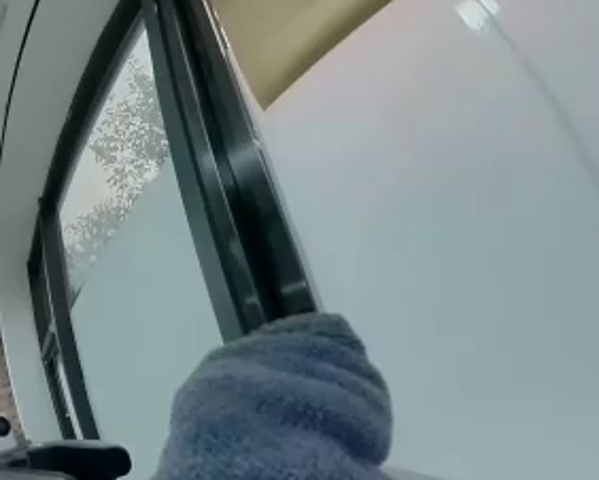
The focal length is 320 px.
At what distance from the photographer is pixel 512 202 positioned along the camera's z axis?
337mm

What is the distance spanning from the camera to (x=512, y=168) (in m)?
0.338

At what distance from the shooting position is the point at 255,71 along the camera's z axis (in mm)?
602

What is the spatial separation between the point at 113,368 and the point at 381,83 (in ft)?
4.553

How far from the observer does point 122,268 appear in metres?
1.069

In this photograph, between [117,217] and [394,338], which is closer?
[394,338]

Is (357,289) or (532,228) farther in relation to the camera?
(357,289)

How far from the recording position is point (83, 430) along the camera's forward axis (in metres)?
1.354

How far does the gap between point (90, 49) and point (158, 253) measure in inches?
42.77

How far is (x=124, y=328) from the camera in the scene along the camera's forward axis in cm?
106.8

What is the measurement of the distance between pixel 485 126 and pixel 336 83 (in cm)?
23.8

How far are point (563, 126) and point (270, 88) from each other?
0.465 metres

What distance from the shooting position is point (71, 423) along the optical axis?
5.913ft

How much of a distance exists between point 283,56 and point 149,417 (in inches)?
45.89

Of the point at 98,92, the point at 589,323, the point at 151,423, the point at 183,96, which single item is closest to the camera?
the point at 589,323

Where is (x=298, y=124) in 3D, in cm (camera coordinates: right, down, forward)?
(-0.2, -19.7, 54.4)

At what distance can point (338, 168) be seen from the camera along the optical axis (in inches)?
19.38

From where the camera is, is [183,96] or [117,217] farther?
[117,217]

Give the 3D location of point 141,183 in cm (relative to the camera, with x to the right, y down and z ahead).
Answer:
(-49.6, -19.1, 97.1)

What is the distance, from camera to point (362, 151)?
468mm

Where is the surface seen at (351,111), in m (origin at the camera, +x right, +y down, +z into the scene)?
(0.077, -0.196, 0.481)

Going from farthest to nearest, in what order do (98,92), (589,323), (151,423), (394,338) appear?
(98,92), (151,423), (394,338), (589,323)

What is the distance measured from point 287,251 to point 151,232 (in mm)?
564
